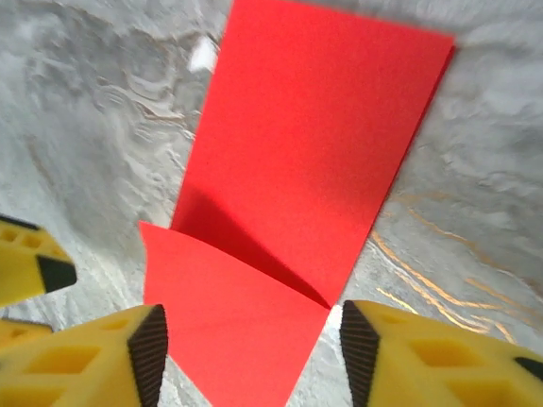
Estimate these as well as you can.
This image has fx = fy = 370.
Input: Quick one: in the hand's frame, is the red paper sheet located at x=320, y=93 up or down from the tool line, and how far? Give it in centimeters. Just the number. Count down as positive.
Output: -4.2
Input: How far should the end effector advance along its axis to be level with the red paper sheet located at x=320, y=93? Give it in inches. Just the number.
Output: 2.8
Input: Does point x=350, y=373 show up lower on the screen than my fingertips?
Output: yes
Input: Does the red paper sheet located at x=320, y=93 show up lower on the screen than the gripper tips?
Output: no
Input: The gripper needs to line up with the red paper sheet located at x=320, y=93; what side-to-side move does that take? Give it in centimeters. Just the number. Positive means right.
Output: +2.6
